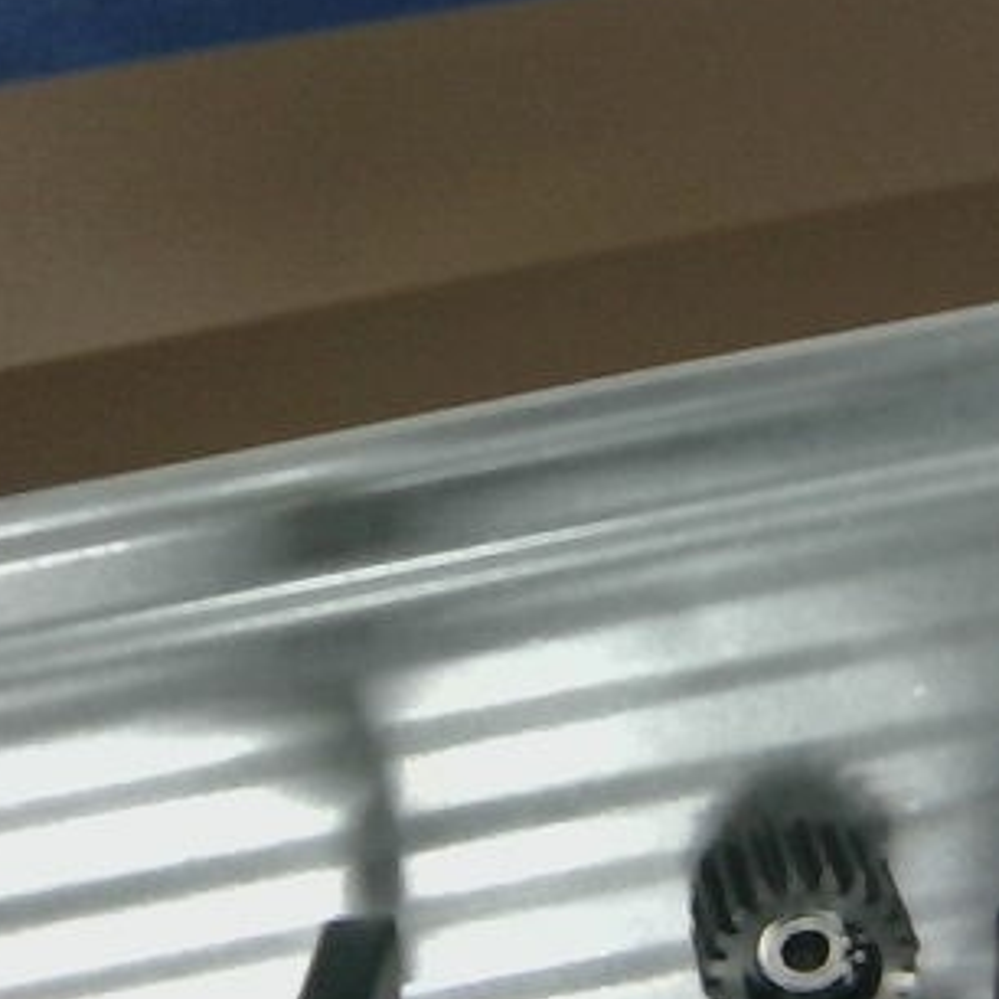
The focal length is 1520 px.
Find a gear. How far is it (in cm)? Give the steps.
Location: (804, 935)
Edge pixels: (695, 955), (902, 907)
Size in the image = sqrt((902 - 695)^2 + (955 - 907)^2) = 212 px
True size: about 2.1 cm
Distance from the camera = focal length * true size / size in the image = 1520 * 2.1 / 212 = 15.1 cm
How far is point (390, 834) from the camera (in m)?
0.154
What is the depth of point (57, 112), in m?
0.136
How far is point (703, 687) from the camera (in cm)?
15.2
